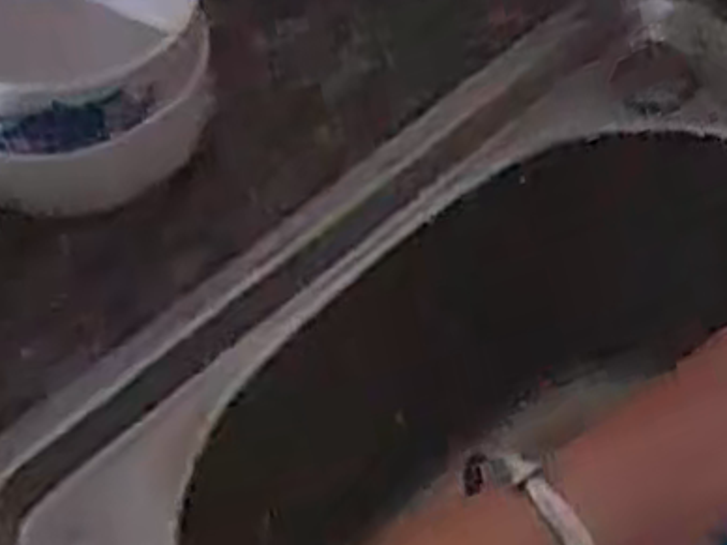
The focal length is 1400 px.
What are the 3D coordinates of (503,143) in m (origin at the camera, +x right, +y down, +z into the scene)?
(0.055, -0.051, 0.547)

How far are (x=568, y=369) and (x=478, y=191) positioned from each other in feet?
0.253

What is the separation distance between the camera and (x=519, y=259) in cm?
53.6

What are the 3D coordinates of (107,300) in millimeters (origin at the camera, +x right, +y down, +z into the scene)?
(-87, 10, 488)

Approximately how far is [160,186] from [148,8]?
0.062 metres

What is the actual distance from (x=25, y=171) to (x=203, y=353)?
3.31 inches

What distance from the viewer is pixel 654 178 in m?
0.555

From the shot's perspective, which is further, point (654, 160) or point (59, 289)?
point (654, 160)

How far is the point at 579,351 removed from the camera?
536 millimetres

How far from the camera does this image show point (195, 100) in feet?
1.582

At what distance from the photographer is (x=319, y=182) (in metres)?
0.506

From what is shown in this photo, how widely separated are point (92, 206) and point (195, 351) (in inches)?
2.56

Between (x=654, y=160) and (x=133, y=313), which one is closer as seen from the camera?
(x=133, y=313)

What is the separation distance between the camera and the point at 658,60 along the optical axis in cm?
56.9

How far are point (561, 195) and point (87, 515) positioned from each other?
21.8 centimetres

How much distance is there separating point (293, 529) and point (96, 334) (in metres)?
0.095

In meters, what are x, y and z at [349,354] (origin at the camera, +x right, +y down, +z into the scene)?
(-0.005, 0.030, 0.509)

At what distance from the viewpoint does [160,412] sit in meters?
0.477

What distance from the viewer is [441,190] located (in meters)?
0.536

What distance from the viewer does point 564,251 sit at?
1.774 ft
